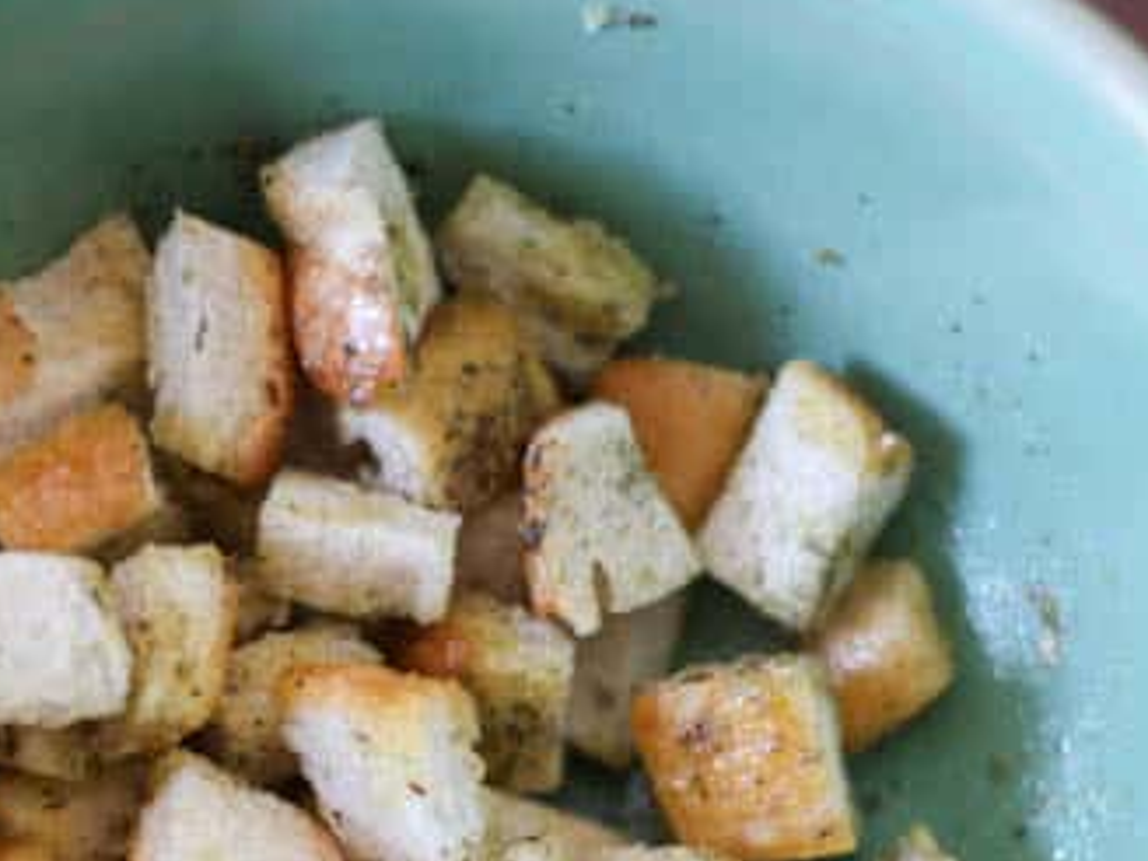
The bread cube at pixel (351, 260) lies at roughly 0.33 m from the camera.
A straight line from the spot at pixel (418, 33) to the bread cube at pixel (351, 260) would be 0.02 m long.
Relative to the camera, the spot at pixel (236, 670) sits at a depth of 0.34 m.
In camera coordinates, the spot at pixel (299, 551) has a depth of 0.34 m.
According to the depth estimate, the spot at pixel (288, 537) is 0.34 m from the camera.
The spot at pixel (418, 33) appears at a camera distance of 0.34 m.
